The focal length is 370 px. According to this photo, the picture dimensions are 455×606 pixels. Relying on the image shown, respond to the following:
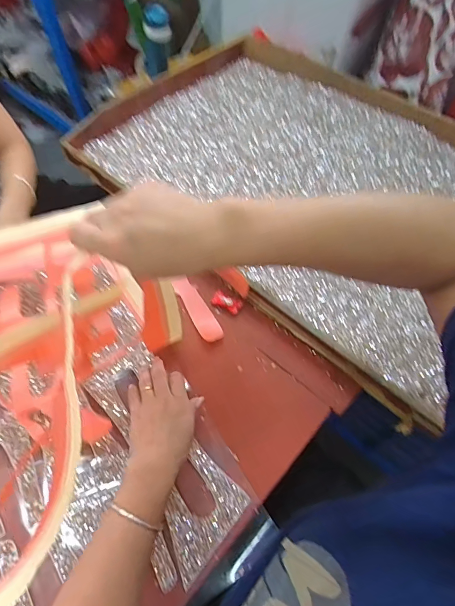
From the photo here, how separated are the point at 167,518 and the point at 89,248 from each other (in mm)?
370

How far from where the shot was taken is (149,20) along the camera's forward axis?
103.7 centimetres

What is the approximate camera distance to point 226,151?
2.757ft

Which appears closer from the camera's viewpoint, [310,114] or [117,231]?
[117,231]

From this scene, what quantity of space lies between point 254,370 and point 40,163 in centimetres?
212.7

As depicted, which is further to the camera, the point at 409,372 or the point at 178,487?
the point at 409,372

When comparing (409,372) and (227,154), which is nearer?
(409,372)

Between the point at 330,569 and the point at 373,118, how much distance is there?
3.008 feet

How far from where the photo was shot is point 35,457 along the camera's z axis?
499 mm

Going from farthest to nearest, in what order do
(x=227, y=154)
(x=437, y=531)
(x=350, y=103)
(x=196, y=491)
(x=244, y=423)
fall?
(x=350, y=103), (x=227, y=154), (x=244, y=423), (x=196, y=491), (x=437, y=531)

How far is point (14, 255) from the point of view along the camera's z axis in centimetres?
53.5

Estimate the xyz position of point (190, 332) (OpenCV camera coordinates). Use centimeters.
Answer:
(-6.1, 4.9, 60.9)

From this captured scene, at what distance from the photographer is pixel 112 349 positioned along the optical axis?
22.95 inches

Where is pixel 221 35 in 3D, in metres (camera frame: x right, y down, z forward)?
(-0.021, -0.891, 1.228)

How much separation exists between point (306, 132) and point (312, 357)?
0.579 meters

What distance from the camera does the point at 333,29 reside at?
3.519 feet

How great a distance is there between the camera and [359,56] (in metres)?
1.119

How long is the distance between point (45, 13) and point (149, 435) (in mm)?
1555

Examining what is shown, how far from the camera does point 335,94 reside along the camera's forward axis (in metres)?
0.924

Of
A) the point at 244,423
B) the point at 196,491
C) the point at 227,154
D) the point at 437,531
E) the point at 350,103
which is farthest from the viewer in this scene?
the point at 350,103

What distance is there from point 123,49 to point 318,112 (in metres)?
1.278

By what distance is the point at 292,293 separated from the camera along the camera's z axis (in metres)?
0.618

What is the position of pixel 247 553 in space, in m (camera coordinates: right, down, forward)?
(0.024, 0.303, 0.447)
